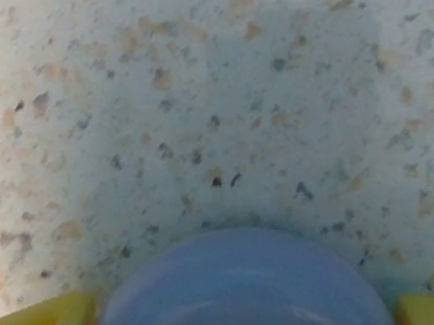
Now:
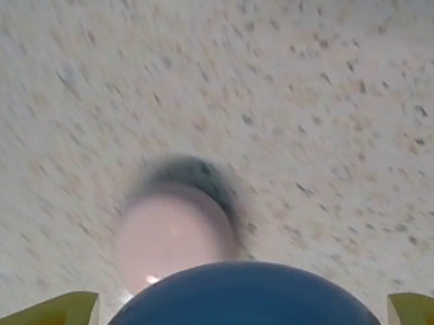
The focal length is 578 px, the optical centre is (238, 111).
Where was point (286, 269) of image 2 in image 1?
moved
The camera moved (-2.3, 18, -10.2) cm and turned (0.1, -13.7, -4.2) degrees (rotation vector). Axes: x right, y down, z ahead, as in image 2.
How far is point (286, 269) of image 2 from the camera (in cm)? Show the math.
In image 1: it moved, so can't triangulate
Estimated depth ≈ 8.7 cm
